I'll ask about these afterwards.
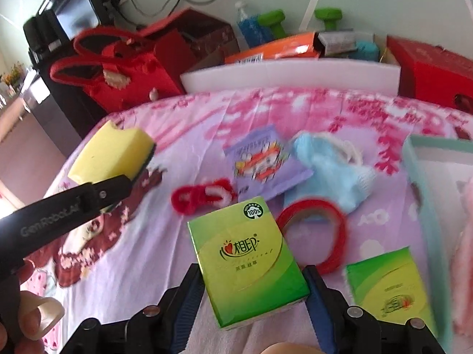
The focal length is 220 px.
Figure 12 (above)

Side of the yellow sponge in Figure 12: left.
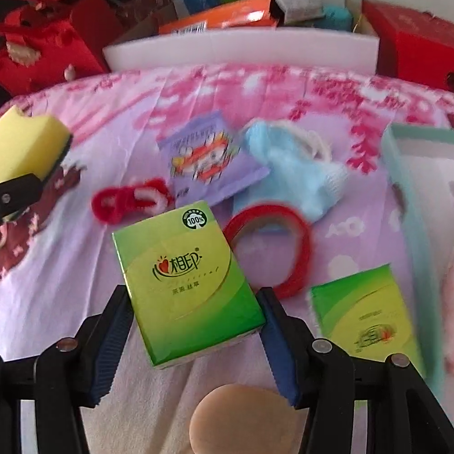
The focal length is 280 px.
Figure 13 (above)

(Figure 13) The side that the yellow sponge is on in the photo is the left.
